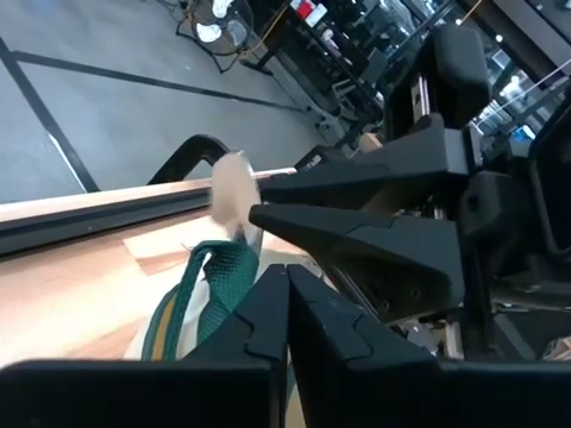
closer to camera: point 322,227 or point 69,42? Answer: point 322,227
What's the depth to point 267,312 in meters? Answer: 0.07
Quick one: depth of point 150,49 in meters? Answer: 2.81
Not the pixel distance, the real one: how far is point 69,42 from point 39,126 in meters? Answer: 0.86
